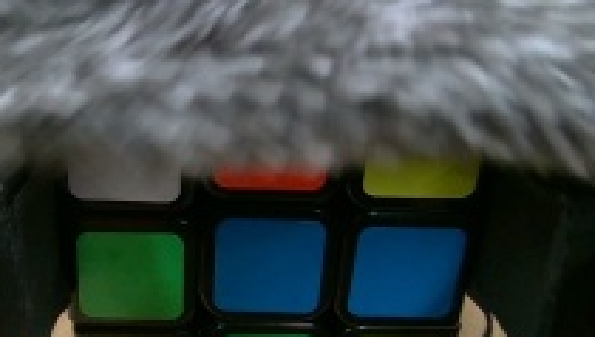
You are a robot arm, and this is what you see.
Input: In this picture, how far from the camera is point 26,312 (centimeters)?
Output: 7.5 cm.
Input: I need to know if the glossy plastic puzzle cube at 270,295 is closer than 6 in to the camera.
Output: Yes.
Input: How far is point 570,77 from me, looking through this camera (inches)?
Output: 3.0 in.
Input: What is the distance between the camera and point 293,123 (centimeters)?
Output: 7.6 cm.
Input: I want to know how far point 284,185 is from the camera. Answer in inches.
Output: 3.5 in.
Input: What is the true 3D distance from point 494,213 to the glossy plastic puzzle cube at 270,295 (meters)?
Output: 0.034 m.
